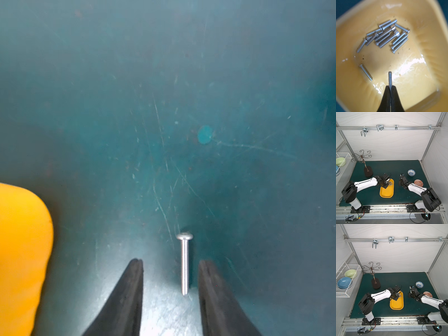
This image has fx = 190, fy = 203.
Tell me the sideways offset of the lone screw @ <185, 262> relative to the end effector. [mm] Roughly is fine. Reply in plain English.
Seen from the wrist camera, the lone screw @ <185, 262> is offset from the fingertips by 16 mm right.
How far does the arm still need to advance before the fingertips are even with the lone screw @ <185, 262> in mm? Roughly is fine. Reply in plain English.
The gripper's remaining advance to be level with the lone screw @ <185, 262> is 30 mm.
